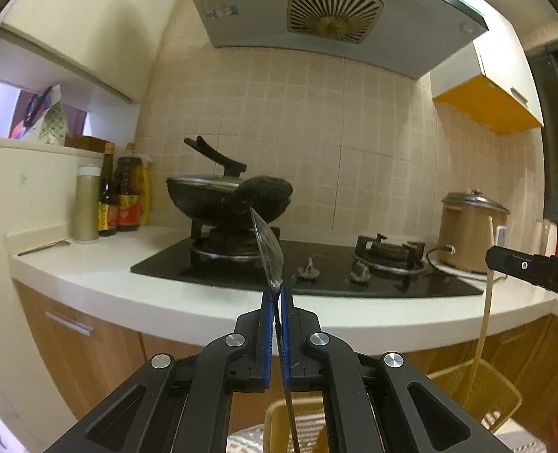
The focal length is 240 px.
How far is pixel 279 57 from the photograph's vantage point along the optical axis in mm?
768

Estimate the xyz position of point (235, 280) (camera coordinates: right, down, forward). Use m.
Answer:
(-0.072, 0.088, 0.381)

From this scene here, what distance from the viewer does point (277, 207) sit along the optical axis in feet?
1.704

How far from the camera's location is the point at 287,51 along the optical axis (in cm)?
76.3

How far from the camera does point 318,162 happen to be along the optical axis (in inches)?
32.58

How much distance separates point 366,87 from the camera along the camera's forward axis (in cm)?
78.8

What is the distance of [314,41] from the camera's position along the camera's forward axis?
704 millimetres

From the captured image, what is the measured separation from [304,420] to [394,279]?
40.6 cm

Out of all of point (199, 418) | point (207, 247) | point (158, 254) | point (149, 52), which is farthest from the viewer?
point (149, 52)

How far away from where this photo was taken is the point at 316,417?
118 millimetres

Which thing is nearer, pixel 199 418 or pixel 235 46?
pixel 199 418

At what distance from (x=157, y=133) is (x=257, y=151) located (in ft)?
1.353

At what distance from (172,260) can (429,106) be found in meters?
1.122

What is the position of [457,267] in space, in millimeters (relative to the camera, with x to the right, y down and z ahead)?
(564, 124, 587)

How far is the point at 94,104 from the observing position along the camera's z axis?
0.674 meters

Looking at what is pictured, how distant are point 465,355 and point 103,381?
2.403 ft

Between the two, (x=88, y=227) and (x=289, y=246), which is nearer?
(x=88, y=227)

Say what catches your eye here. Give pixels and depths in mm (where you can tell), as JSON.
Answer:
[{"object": "stove", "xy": [317, 265]}, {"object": "yellow perforated basket", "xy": [279, 415], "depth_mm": 106}, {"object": "metal spoon", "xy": [267, 246]}, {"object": "wok", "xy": [229, 196], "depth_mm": 423}]
